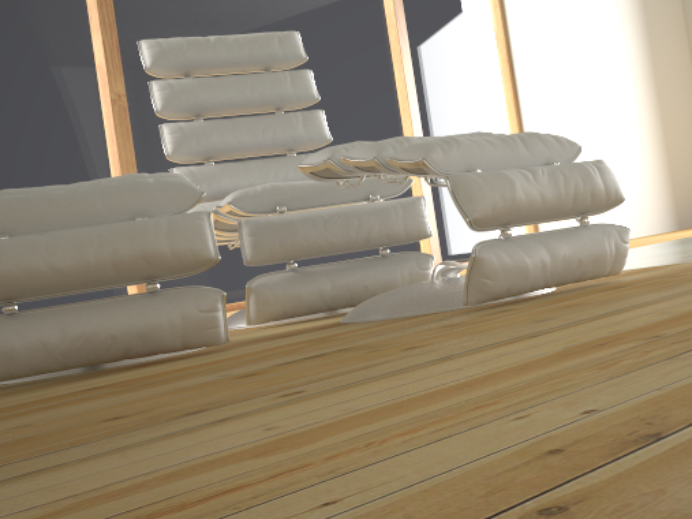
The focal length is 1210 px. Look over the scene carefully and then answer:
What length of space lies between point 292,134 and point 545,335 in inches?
93.9

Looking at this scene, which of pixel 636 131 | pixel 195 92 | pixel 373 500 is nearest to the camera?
pixel 373 500

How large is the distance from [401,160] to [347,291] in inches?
29.9

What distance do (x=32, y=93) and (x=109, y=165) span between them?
427 mm

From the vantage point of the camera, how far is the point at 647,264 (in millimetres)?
3556

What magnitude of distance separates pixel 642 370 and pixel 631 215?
6.68 metres

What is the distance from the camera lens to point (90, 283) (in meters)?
2.55

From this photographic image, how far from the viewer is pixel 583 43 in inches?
295

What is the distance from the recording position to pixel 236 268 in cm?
542

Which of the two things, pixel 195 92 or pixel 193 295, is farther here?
pixel 195 92

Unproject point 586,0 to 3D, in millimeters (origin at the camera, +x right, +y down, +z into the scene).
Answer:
(1533, -1654, 7569)

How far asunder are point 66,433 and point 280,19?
177 inches

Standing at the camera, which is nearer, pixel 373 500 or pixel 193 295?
pixel 373 500

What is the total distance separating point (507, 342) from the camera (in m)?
1.74

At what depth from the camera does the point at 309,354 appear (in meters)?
2.12

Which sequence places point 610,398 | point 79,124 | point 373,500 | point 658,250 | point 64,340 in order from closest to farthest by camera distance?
point 373,500 → point 610,398 → point 64,340 → point 658,250 → point 79,124

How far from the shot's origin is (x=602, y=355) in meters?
1.37

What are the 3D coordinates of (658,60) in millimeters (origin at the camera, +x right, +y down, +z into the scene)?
(2165, -1377, 8185)

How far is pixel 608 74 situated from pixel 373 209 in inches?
184

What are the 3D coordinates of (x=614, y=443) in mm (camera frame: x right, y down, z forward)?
(186, 127, 833)

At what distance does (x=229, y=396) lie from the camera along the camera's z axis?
5.26 feet

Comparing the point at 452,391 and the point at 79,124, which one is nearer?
the point at 452,391

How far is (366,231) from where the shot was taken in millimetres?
3382
